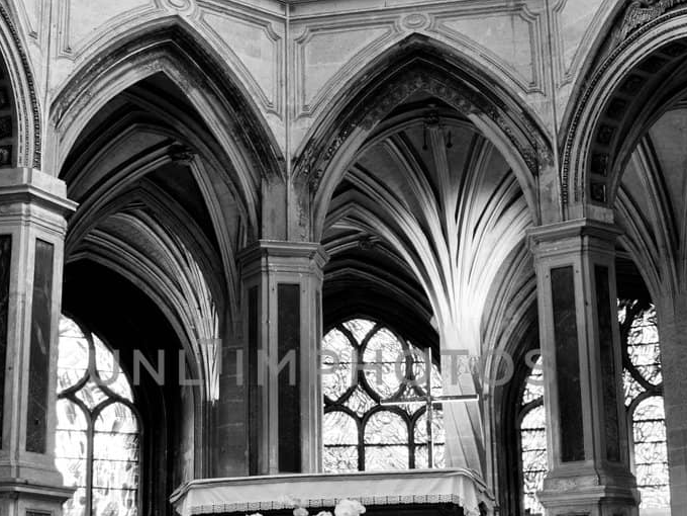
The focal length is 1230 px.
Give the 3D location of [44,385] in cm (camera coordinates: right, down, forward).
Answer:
(-348, 149, 1420)

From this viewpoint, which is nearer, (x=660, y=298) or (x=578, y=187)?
(x=578, y=187)

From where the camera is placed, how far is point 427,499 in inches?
418

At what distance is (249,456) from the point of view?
16.5 meters

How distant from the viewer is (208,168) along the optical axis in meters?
19.4

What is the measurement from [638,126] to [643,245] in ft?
12.7

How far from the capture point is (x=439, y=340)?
2356 cm

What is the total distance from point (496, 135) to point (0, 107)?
6.60 meters

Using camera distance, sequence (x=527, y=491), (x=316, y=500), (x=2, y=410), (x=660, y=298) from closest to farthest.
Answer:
(x=316, y=500) → (x=2, y=410) → (x=660, y=298) → (x=527, y=491)

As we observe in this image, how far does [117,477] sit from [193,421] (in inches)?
83.8

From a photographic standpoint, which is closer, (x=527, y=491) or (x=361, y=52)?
(x=361, y=52)

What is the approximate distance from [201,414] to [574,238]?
11.1 meters

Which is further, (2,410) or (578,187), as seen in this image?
(578,187)

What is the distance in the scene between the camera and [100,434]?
25.7 m

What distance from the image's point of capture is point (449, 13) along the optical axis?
17415mm

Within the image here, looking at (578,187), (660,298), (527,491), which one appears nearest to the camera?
(578,187)

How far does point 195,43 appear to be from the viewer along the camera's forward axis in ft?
54.9

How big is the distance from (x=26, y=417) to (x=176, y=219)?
8.85m

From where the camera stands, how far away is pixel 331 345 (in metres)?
28.5

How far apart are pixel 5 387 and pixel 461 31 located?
26.0ft

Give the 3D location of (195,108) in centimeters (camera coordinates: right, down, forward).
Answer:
(-203, -202, 1701)

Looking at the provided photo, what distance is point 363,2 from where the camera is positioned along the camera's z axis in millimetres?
17611

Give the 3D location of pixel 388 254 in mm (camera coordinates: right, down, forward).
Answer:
(949, -61, 26173)
